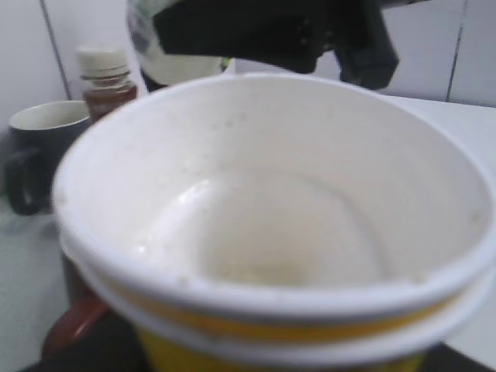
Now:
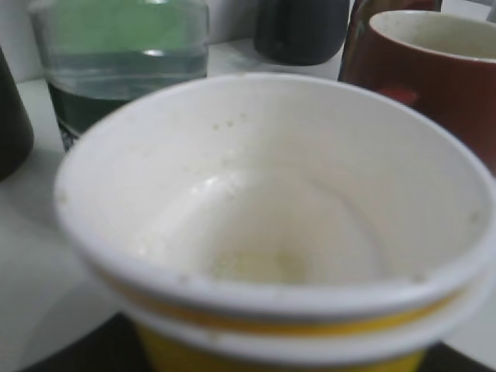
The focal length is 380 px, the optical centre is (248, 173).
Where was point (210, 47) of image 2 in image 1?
out of view
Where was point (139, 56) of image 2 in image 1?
out of view
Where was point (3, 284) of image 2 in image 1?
out of view
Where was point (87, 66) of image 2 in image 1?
out of view
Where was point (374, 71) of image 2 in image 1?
[70, 280]
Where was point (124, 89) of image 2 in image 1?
out of view
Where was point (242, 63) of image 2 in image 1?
[12, 226]
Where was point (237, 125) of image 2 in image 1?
moved
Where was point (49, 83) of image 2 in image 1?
out of view
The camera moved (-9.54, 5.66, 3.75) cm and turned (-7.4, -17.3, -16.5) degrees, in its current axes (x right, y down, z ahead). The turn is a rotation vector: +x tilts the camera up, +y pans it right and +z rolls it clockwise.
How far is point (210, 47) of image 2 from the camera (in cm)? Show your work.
Same point in image 1: out of view, so can't triangulate
Depth by eye ≈ 39.1 cm
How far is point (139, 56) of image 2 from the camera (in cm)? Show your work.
Same point in image 1: out of view, so can't triangulate
Depth by eye ≈ 12.1 cm
